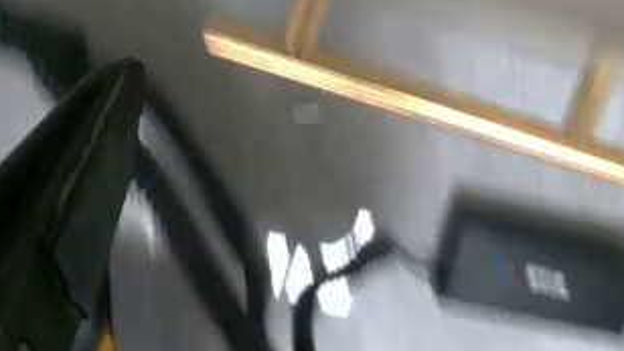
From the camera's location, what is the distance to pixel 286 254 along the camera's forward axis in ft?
2.48

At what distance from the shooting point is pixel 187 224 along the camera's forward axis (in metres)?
0.47

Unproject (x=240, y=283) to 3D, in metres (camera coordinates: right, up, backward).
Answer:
(-0.051, -0.076, -0.496)

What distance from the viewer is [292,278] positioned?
0.77 m

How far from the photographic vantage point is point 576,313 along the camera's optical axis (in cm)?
75.1

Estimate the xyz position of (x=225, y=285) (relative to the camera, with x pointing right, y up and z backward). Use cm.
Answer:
(-6.1, -7.7, -49.2)

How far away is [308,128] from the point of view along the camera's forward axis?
702 millimetres

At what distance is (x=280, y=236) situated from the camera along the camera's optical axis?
747 millimetres

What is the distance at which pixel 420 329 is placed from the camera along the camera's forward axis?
2.580ft

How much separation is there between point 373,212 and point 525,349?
25.6cm

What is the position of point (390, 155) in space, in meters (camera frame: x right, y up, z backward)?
(0.084, 0.023, -0.709)

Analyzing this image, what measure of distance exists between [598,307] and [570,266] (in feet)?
0.21

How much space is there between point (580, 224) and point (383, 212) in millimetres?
222

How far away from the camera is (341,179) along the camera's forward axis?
28.37 inches

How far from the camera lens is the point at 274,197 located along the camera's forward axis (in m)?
0.73

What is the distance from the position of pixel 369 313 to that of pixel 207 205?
1.173ft

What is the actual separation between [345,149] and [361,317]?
205 mm

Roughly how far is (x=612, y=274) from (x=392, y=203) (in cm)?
25.9
